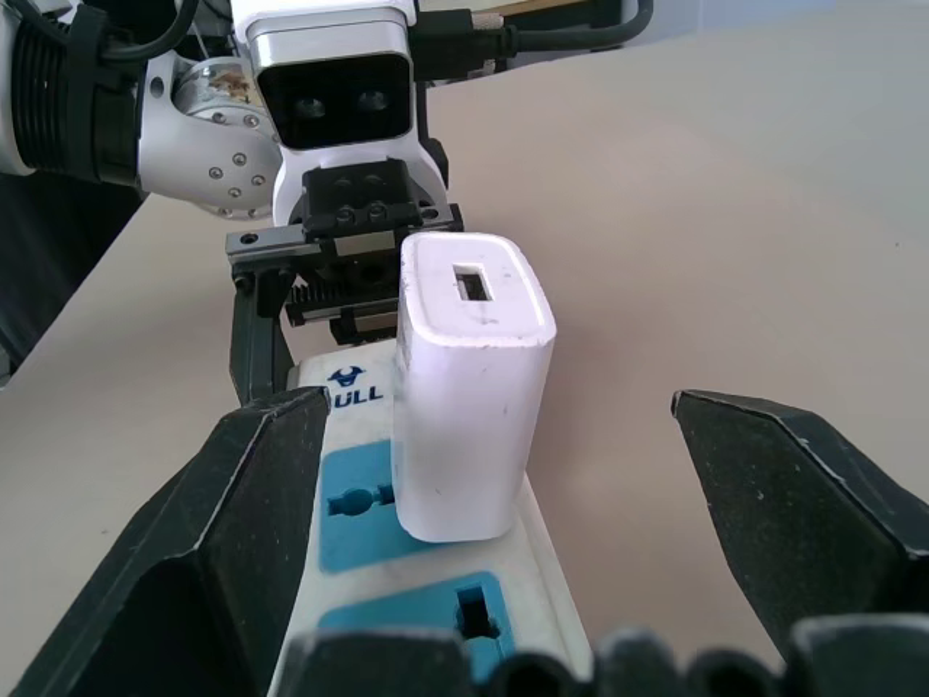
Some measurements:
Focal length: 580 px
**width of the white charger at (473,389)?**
Probably around 27 mm.

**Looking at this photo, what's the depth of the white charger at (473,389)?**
It's 100 mm away.

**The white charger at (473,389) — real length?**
My estimate is 65 mm.

